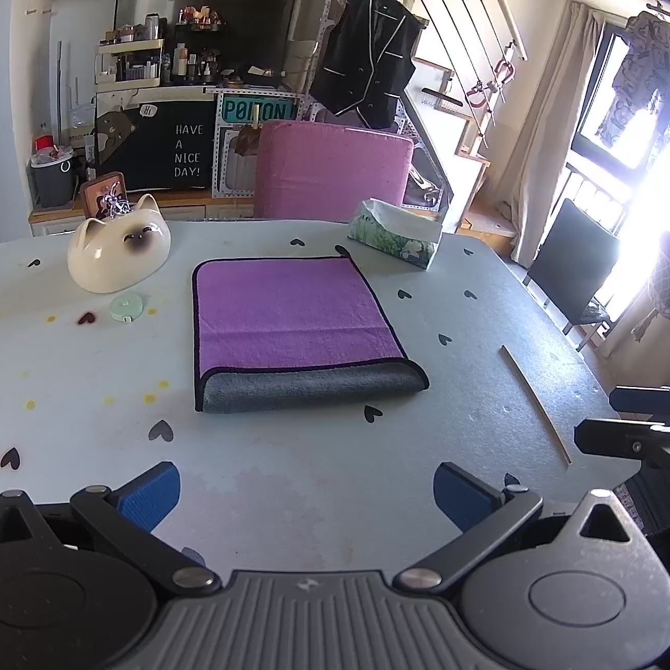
Find the distance between the white cat-shaped ceramic bowl and the camera.
Answer:
Maybe 19.5 inches.
Determine whether the grey underside at pixel (229, 391) is narrower than 0.88 inches. True or false?
Answer:
False.
Need depth of the tissue box from the camera.
Answer:
That's 26.6 inches.
